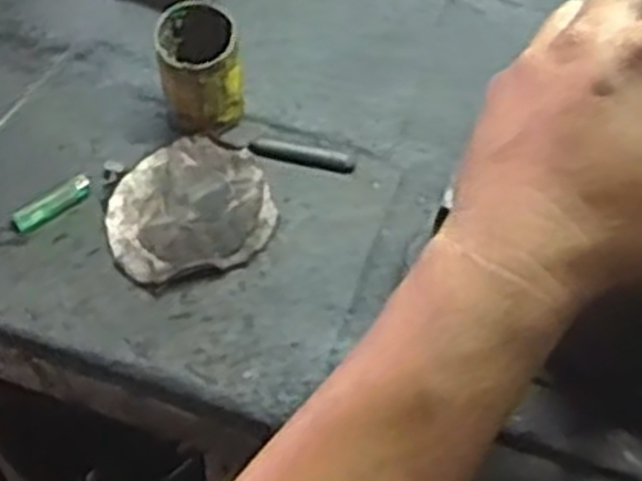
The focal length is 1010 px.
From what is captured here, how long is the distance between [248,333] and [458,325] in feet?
1.66

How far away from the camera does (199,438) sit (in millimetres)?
876

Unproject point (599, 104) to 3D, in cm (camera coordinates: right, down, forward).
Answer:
(10.0, -4.9, 38.0)

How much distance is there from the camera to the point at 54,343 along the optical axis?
853mm

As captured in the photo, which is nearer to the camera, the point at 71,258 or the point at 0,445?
the point at 71,258

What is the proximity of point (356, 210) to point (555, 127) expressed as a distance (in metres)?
0.53

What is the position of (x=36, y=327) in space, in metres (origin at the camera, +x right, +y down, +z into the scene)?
(-0.249, 0.076, 0.863)

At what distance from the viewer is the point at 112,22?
1.06 m

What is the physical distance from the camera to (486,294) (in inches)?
14.97

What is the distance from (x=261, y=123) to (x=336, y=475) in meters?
0.65

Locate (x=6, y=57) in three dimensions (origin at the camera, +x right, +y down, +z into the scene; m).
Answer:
(-0.326, -0.191, 1.016)

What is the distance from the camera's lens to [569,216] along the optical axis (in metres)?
0.38

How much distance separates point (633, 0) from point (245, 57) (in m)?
0.67

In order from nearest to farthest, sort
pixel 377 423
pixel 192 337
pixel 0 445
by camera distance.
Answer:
pixel 377 423, pixel 192 337, pixel 0 445

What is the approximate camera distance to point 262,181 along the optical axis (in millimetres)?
948

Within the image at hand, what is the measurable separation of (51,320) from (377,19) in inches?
18.62

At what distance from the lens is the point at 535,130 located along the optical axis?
0.39m

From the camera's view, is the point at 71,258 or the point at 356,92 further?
the point at 356,92

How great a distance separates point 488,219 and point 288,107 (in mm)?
631

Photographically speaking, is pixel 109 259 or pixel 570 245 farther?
pixel 109 259

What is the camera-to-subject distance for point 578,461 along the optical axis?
0.53 meters

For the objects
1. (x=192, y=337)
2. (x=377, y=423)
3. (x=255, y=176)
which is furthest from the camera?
(x=255, y=176)

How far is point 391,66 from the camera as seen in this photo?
103.3 centimetres
